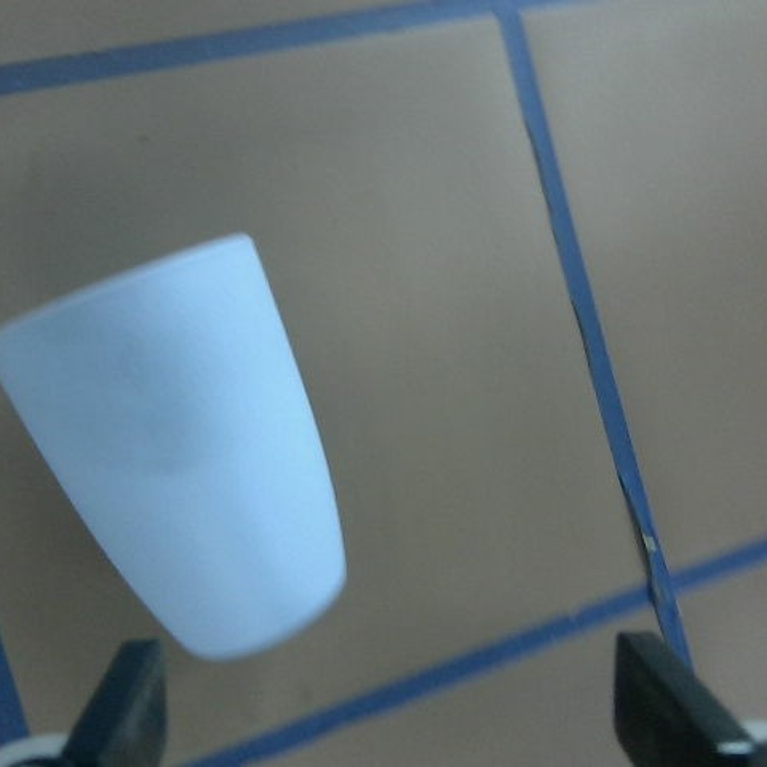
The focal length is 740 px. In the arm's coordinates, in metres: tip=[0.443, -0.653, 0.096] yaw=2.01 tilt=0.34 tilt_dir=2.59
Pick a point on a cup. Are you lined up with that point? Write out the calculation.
Cup: at (154, 387)
Where the gripper would land: (310, 597)
Gap right in the picture: about -0.047 m
Gap up in the picture: about 0.061 m
Picture right, in the arm's axes = (cos(yaw), sin(yaw)) = (cos(2.01), sin(2.01)) = (-0.425, 0.905)
Picture up, in the arm's axes = (-sin(yaw), cos(yaw)) = (-0.905, -0.425)
Move = gap right * picture right + gap up * picture up = -0.047 * (-0.425, 0.905) + 0.061 * (-0.905, -0.425) = (-0.035, -0.068) m
Target = tip + move = (0.443, -0.653) + (-0.035, -0.068) = (0.408, -0.721) m
Distance to move = sqrt((-0.035)^2 + (-0.068)^2) = 0.076 m
Lined up (within 0.02 m)? 0.076 >= 0.02, so no
